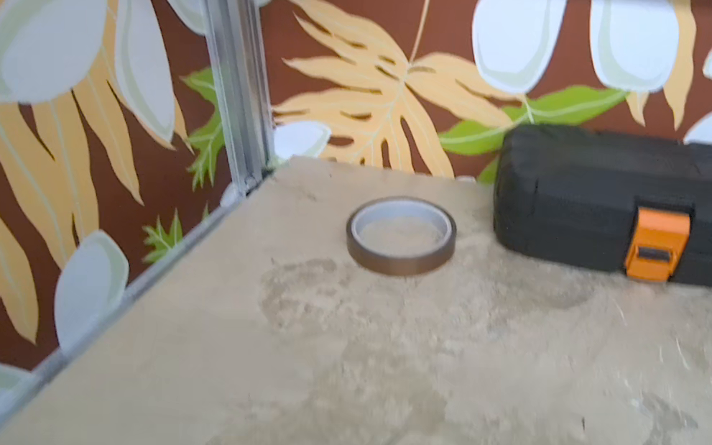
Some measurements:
Compared with point (331, 175), is point (366, 395) closer to the camera?
yes

From the camera's point of view, how much farther is point (640, 6) than point (649, 231)? Measure in centimetres. Leave out the unit.
6.3

I'd like the distance from the camera to point (324, 376). Measure in centimetres. Leave out the unit.
29.8

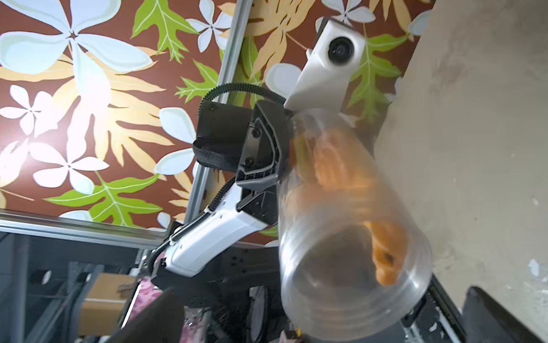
Compared with point (513, 216), is point (211, 299) closer to the camera?
no

From the camera's point of view, how much farther is point (141, 138) than point (490, 325)? Measure in centimetres. Leave out the unit.
63.4

I'd like the distance from the camera to point (479, 170). Measure in centimetres. Leave out the unit.
39.6

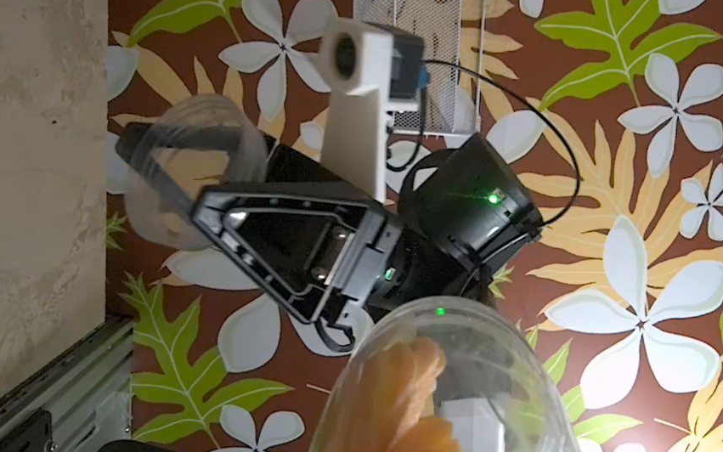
Compared with point (517, 8), is point (341, 75) closer to the camera?
yes

From the camera's point of view, how much farther is point (678, 183) than point (246, 165)? Measure in centimetres. Leave out the unit.
40.7

I'd like the distance from the camera to point (689, 50). Measure in centimetres. Leave out the unit.
69.6

